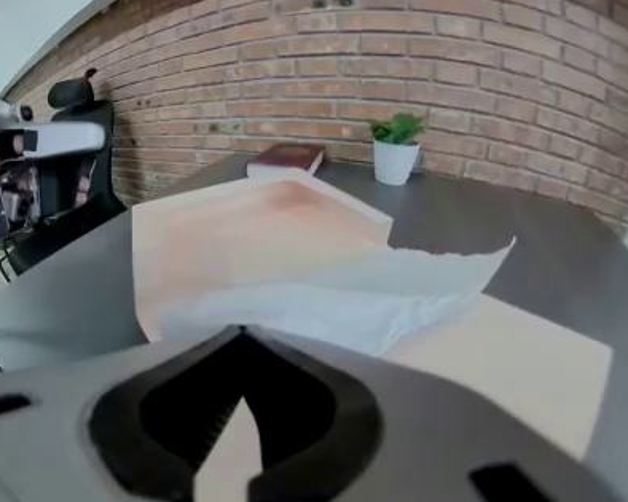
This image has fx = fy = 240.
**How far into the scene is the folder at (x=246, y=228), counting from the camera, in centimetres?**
It's about 37.2 centimetres away.

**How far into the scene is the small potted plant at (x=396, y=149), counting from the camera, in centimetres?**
It's about 51.8 centimetres away.

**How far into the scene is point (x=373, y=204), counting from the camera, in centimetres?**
It's about 50.8 centimetres away.

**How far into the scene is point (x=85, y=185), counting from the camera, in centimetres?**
It's about 16.6 centimetres away.

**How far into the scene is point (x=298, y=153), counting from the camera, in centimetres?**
It's about 61.9 centimetres away.

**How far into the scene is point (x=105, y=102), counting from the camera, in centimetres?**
It's about 65.5 centimetres away.

